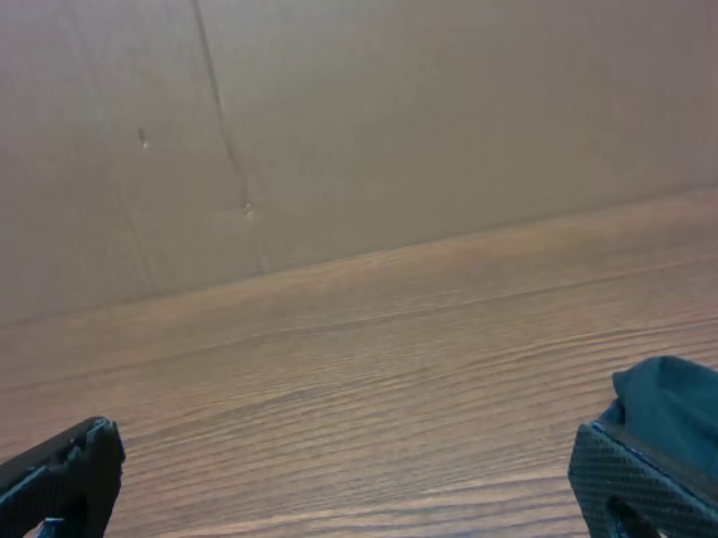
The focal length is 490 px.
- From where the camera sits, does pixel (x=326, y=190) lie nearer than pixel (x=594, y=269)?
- No.
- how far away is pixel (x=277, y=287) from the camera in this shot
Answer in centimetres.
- ~60.3cm.
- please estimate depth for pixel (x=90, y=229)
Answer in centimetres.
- ~61.2cm.
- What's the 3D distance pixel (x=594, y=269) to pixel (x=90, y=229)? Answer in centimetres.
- ~59.8cm.
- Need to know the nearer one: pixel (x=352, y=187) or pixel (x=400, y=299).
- Pixel (x=400, y=299).
